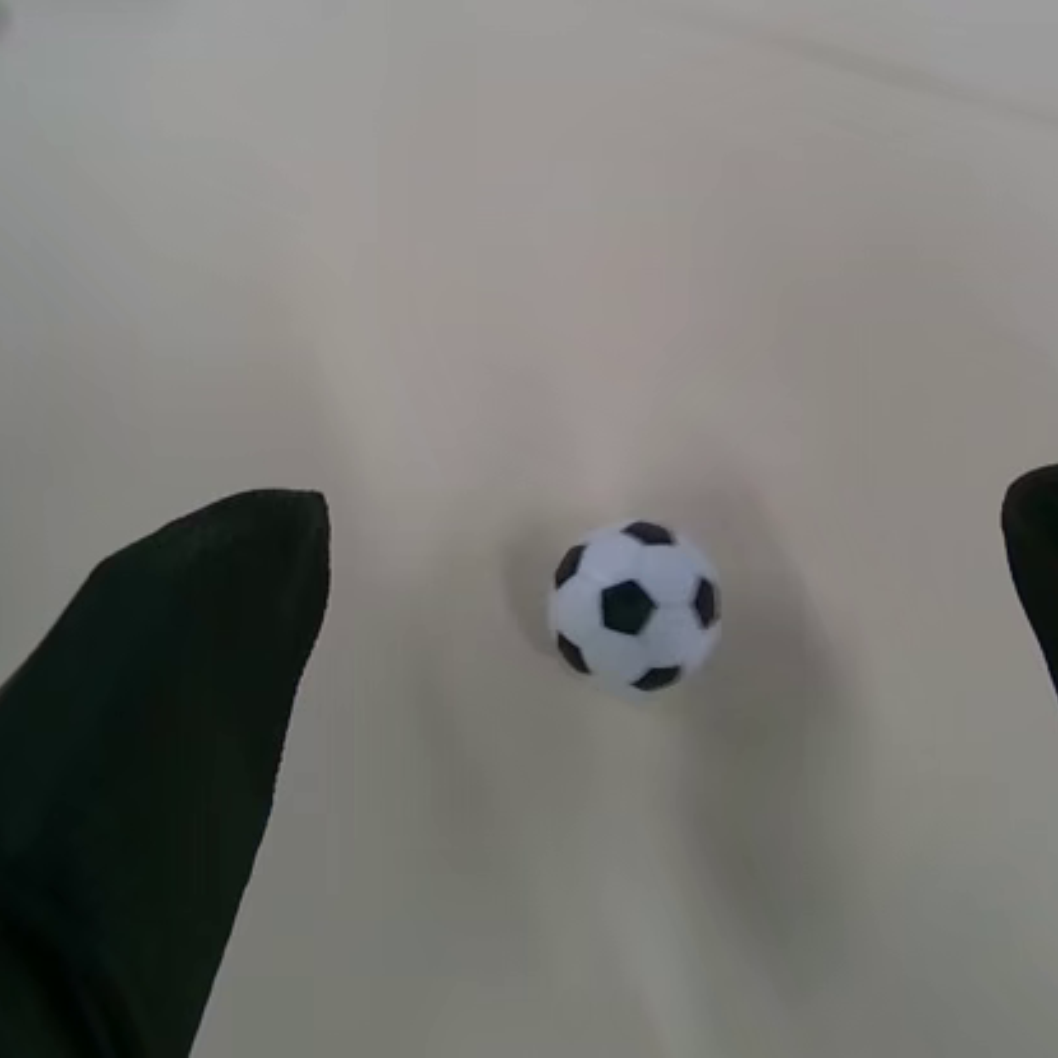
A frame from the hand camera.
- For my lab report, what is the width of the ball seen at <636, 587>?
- 23 millimetres
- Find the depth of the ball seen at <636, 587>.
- 133 millimetres
